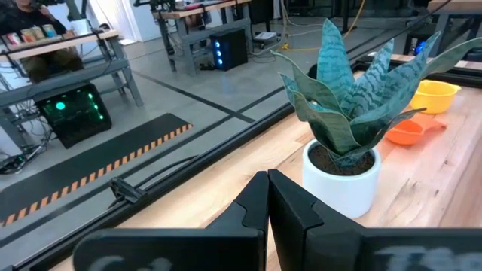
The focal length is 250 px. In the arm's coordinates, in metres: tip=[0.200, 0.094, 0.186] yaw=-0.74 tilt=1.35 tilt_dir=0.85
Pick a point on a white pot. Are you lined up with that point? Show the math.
White pot: pixel (345, 192)
Spot straight below the gripper: below the image
Gap right in the image ≈ 0.099 m
Gap up in the image ≈ 0.132 m
Image right, in the arm's axes = (cos(yaw), sin(yaw)) = (cos(-0.74), sin(-0.74)) = (0.738, -0.674)
Image up, in the arm's axes = (-sin(yaw), cos(yaw)) = (0.674, 0.738)
Move = gap right · image right + gap up · image up = 0.099 · (0.738, -0.674) + 0.132 · (0.674, 0.738) = (0.162, 0.031) m
Goal = tip + move = (0.200, 0.094) + (0.162, 0.031) = (0.362, 0.125) m
Distance to move = √(0.162² + 0.031²) = 0.165 m
Lined up (within 0.02 m)? 0.165 ≥ 0.02, so no
